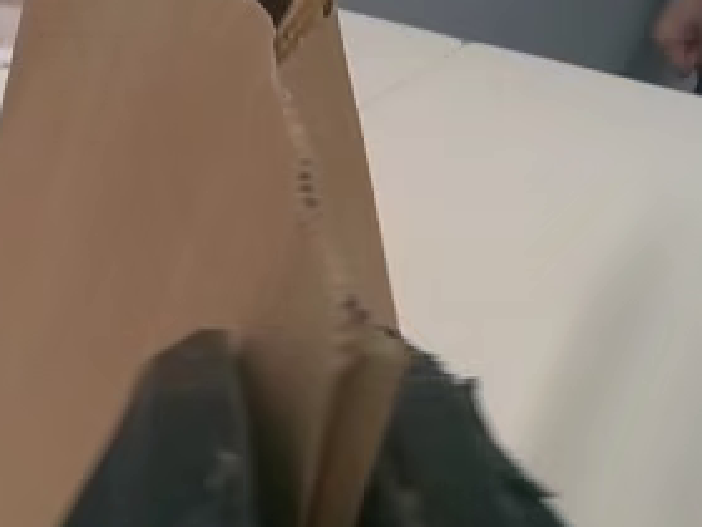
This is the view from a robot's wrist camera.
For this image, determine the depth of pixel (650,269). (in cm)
~41.1 cm.

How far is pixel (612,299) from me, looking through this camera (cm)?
~38.2 cm.

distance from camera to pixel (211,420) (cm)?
~6.7 cm.

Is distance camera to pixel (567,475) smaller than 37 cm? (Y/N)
Y.

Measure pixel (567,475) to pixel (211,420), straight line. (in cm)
~23.6 cm.

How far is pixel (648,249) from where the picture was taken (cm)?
~42.7 cm.

